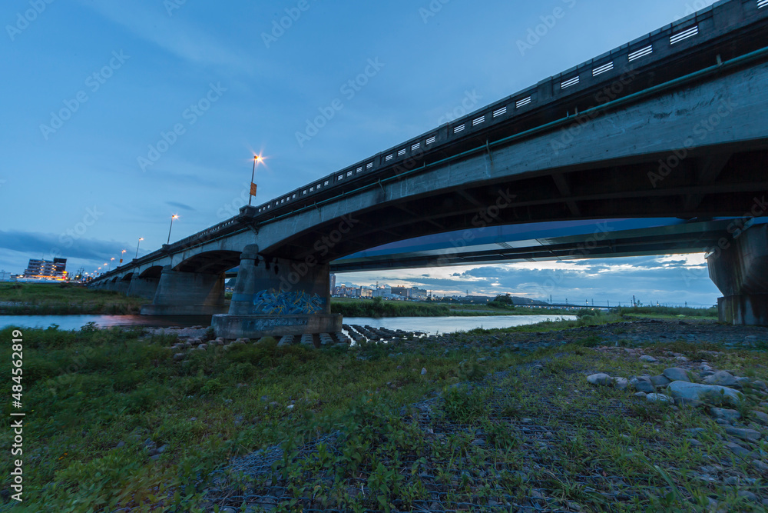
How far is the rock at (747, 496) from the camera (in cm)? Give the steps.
Edge pixels: (737, 491), (758, 500)
Actual size ≈ 18.2 cm
Size in pixels = √((758 − 737)² + (500 − 491)²) = 23 px
Focal length ≈ 290 px
Depth = focal length × actual size ÷ size in pixels = 290 × 18.2 ÷ 23 = 229.5 cm
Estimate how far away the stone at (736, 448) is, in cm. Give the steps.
Edge pixels: (726, 443), (749, 455)
Actual size ≈ 27.7 cm
Size in pixels = √((749 − 726)² + (455 − 443)²) = 26 px
Depth = focal length × actual size ÷ size in pixels = 290 × 27.7 ÷ 26 = 309.0 cm
